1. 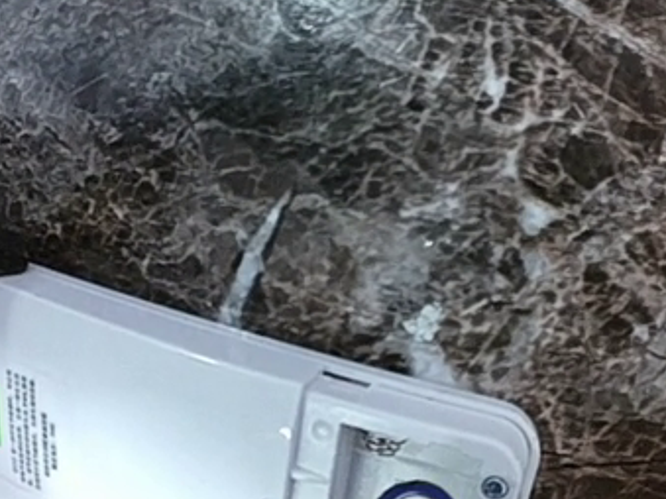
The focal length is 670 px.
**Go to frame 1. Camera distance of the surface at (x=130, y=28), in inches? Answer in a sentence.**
It's roughly 4.7 in from the lens.

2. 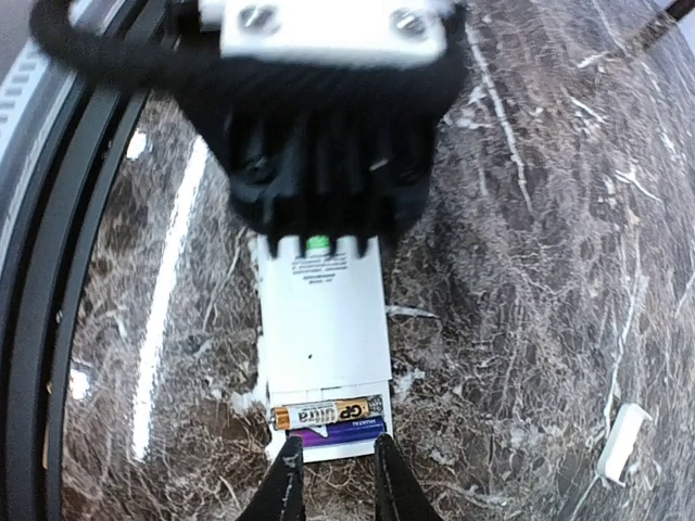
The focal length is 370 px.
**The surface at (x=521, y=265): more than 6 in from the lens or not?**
Yes

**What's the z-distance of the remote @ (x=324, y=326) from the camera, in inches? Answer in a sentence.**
I'd say 6.3 in.

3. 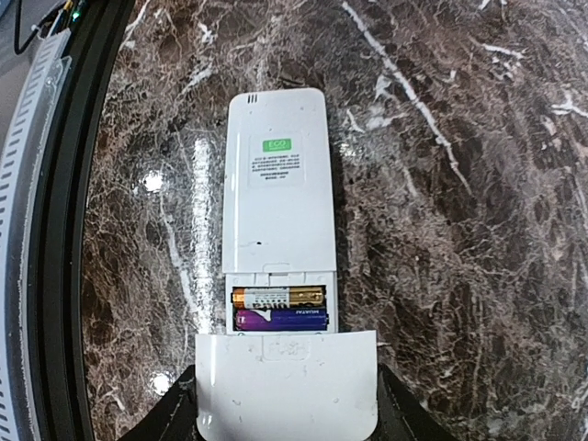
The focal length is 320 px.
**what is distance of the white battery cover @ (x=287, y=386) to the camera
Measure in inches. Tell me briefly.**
3.2 in or so.

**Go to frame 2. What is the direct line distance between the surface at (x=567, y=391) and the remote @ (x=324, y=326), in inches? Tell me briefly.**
Estimated: 6.4 in.

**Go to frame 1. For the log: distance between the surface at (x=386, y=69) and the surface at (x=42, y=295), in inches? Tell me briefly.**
Around 2.8 in.

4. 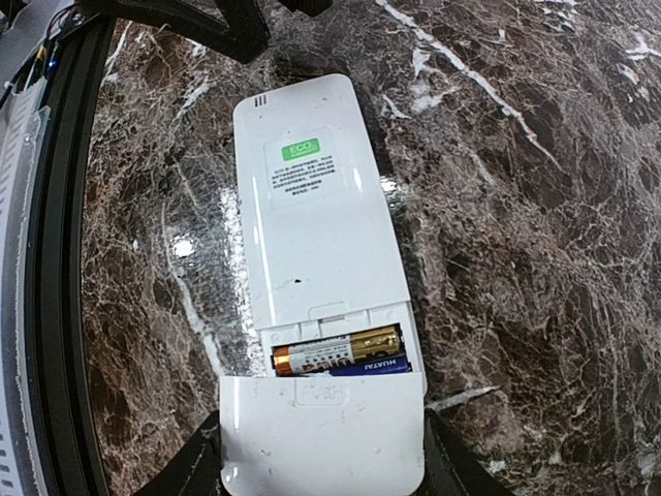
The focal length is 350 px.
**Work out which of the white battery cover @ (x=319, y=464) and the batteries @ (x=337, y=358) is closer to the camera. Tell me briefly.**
The white battery cover, I think.

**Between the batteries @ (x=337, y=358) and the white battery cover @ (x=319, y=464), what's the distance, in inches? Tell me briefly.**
Just about 1.5 in.

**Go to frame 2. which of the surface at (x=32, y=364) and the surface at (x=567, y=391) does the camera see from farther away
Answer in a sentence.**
The surface at (x=567, y=391) is more distant.

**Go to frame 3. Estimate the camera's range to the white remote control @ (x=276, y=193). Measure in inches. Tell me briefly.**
Maybe 6.0 in.

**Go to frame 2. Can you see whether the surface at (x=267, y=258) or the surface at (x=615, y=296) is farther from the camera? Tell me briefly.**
Farther: the surface at (x=615, y=296)

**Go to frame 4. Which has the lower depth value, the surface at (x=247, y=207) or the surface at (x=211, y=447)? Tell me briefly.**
The surface at (x=211, y=447).

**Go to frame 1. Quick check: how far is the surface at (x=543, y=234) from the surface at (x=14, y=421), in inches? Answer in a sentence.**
It's about 4.0 in.

